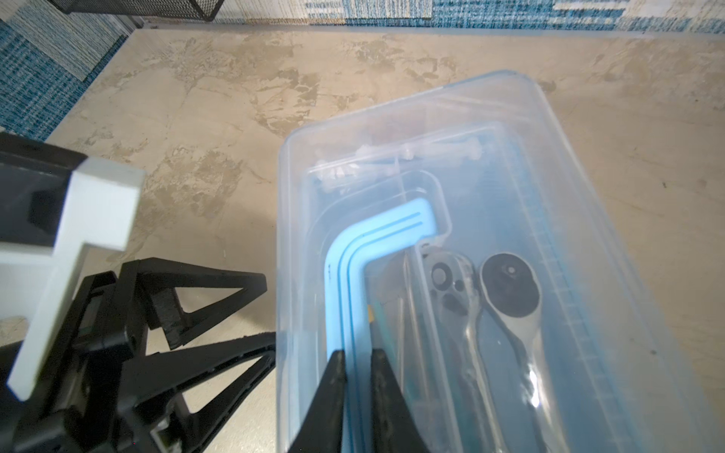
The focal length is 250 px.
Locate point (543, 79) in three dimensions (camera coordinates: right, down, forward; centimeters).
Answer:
(19.5, -14.2, 26.9)

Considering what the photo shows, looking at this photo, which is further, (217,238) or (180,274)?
(217,238)

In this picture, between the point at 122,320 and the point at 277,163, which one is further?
the point at 277,163

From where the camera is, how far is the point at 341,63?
34.7cm

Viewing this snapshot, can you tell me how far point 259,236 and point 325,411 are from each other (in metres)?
0.23

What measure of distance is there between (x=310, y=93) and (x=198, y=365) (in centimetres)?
31.5

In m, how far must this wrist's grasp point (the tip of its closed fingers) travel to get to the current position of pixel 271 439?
0.17

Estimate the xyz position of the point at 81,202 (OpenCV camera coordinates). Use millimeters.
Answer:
(-106, -7, 98)

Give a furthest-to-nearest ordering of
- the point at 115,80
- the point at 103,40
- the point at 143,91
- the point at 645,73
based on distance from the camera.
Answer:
the point at 103,40
the point at 115,80
the point at 143,91
the point at 645,73

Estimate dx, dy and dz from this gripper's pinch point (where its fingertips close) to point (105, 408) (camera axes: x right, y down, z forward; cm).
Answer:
(-11.1, 2.6, 1.8)

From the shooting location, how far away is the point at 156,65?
45.3cm

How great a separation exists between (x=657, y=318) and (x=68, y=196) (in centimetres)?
32.6

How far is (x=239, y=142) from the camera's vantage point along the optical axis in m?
0.34

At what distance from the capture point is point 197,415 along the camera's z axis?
0.453 feet

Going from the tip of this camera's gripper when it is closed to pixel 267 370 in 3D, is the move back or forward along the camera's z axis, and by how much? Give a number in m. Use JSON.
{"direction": "forward", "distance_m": 0.057}

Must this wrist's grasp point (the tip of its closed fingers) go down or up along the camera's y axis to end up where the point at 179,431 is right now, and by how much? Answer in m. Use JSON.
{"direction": "down", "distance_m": 0.046}

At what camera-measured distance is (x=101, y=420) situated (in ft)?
0.36

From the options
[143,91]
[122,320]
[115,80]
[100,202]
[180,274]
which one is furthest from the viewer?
[115,80]

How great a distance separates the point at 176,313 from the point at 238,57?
383 millimetres

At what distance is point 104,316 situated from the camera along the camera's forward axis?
5.20 inches

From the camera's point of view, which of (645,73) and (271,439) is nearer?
(271,439)

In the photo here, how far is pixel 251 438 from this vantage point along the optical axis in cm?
20.9

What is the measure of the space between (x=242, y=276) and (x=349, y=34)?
346 mm

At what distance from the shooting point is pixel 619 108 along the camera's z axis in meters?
0.24

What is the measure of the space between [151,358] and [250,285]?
3.47 inches

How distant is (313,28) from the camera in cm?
39.4

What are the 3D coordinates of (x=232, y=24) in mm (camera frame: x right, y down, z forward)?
(-221, -326, 446)
